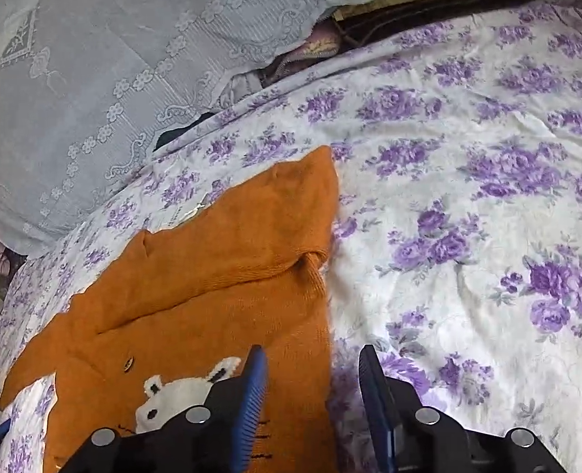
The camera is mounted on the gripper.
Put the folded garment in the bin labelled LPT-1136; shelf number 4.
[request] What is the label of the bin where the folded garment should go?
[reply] LPT-1136
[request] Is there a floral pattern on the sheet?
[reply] Yes, the sheet has a floral pattern.
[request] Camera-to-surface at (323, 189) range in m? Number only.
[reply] 0.239
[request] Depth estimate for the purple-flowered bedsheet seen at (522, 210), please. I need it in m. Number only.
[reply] 0.141
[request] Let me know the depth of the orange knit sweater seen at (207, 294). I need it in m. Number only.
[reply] 0.211
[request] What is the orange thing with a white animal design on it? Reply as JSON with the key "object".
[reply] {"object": "sweater"}
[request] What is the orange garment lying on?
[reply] A white sheet with purple flowers
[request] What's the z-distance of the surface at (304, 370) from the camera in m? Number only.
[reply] 0.133
